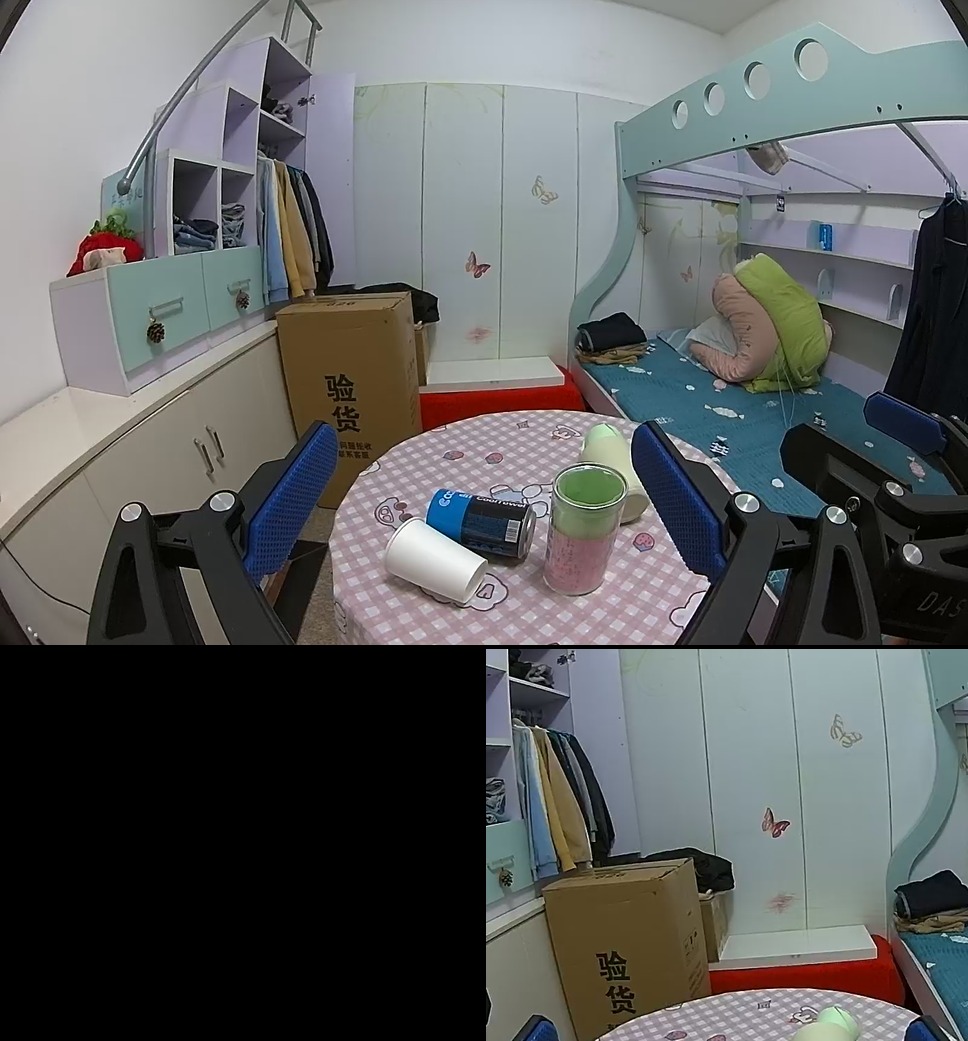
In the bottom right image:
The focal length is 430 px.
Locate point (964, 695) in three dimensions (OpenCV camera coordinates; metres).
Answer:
(0.872, -0.581, 1.353)

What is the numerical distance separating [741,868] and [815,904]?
374mm

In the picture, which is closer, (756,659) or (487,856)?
(487,856)

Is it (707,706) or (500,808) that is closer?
(500,808)

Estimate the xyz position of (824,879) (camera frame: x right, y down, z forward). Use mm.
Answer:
(437, 148, 1888)

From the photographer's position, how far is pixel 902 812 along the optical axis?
5.902 ft

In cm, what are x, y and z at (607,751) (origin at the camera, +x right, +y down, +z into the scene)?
(-54.2, -43.4, 186.7)

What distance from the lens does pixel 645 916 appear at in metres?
1.24

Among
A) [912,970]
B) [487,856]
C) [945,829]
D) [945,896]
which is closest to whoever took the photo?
[487,856]

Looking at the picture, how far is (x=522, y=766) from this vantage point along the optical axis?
4.671ft

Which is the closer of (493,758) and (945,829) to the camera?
(493,758)

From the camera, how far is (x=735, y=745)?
1867 millimetres

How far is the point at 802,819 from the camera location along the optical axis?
187.0 centimetres

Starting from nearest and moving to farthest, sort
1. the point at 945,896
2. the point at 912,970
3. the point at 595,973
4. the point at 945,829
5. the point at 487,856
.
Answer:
1. the point at 487,856
2. the point at 595,973
3. the point at 912,970
4. the point at 945,896
5. the point at 945,829

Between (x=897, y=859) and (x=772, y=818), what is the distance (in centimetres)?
58.9

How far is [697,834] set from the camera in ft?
6.36

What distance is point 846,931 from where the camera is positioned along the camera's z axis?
5.957 ft

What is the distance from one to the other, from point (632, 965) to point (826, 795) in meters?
1.10

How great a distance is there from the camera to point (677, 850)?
191.0 centimetres

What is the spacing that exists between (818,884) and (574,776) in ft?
3.79

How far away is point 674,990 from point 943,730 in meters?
1.55

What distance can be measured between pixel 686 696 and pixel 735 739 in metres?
0.30

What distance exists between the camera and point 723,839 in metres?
1.93
